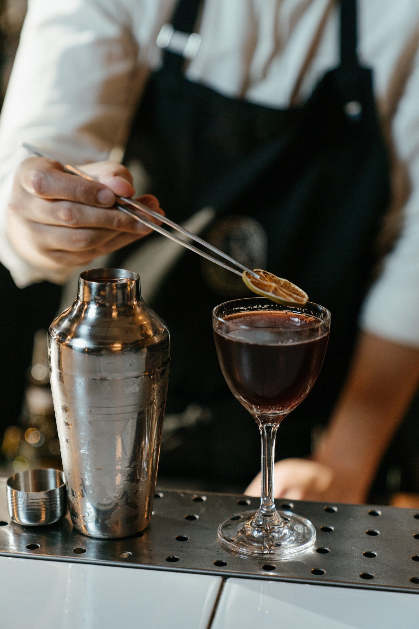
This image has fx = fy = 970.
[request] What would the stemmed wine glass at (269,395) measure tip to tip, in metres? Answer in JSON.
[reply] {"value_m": 0.158}
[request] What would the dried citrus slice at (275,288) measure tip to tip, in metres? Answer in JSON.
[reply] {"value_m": 0.044}
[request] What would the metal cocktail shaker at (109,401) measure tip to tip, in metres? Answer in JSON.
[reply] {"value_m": 0.164}
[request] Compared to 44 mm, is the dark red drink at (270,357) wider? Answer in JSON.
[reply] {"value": true}
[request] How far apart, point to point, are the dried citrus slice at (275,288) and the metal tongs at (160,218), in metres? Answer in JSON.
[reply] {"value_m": 0.088}
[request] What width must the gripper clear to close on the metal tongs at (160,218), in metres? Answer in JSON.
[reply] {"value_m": 0.011}
